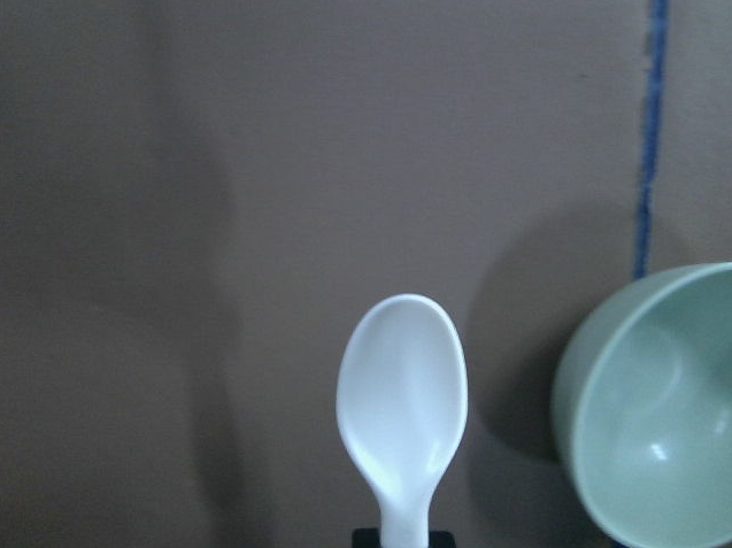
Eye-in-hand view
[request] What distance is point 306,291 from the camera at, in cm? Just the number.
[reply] 24.1
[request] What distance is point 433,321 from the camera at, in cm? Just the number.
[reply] 15.2
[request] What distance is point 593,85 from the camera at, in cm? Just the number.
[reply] 25.1
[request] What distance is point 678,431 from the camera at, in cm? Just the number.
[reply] 28.3
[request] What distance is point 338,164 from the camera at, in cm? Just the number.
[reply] 23.4
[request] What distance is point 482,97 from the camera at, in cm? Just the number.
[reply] 24.1
